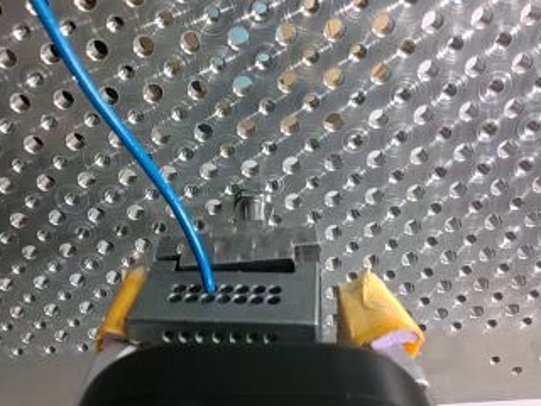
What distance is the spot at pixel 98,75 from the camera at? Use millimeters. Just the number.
222
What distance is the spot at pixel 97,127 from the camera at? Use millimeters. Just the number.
233
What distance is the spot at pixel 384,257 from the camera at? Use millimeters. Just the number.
275
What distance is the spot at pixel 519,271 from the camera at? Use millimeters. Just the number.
283
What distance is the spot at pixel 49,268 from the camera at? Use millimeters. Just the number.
272
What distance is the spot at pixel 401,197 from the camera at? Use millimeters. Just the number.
257
